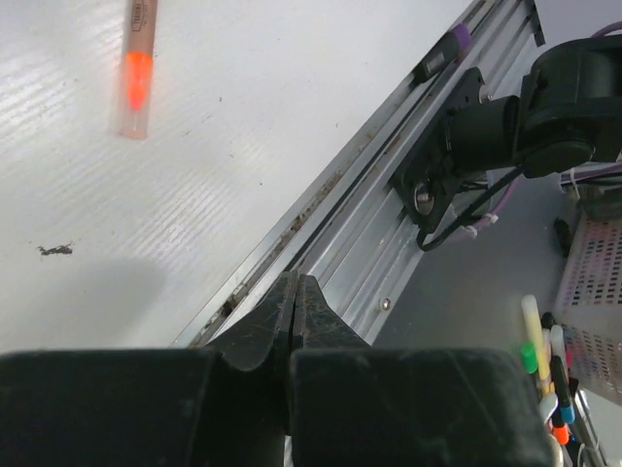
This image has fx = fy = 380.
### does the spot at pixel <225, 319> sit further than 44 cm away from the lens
no

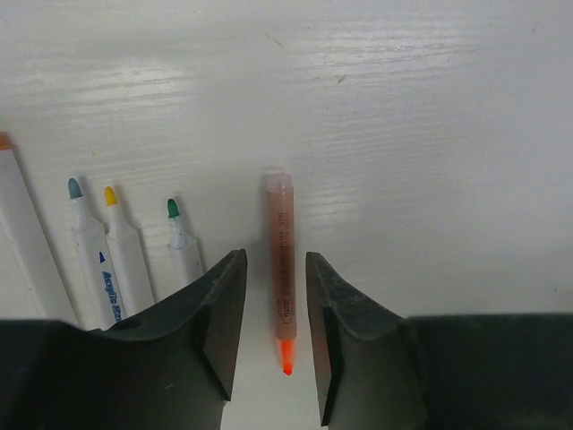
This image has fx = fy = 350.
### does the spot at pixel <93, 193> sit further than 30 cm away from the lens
no

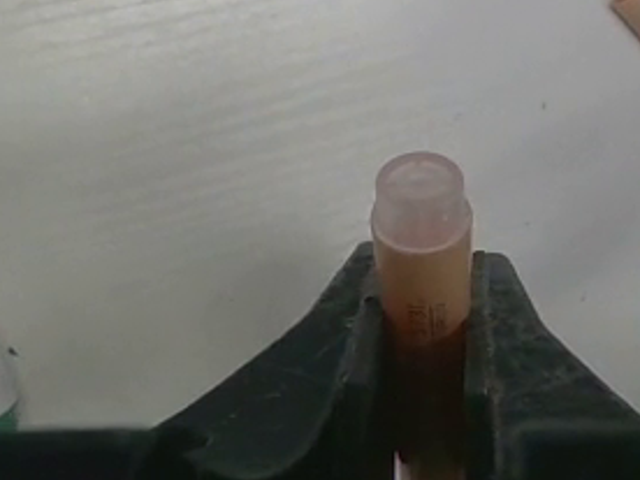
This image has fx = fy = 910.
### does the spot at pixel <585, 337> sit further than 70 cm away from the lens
no

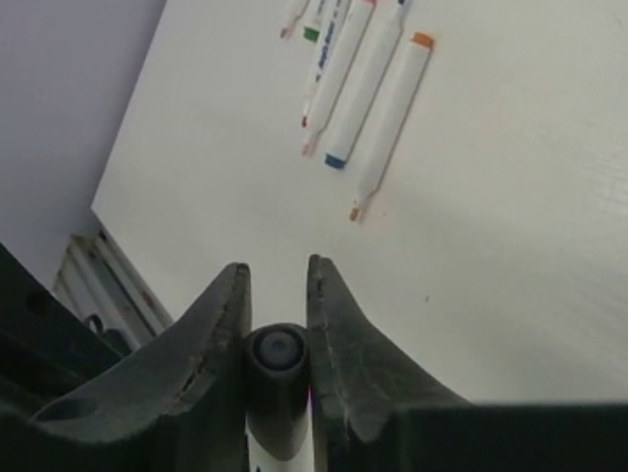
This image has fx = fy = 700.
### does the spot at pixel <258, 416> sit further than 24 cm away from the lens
no

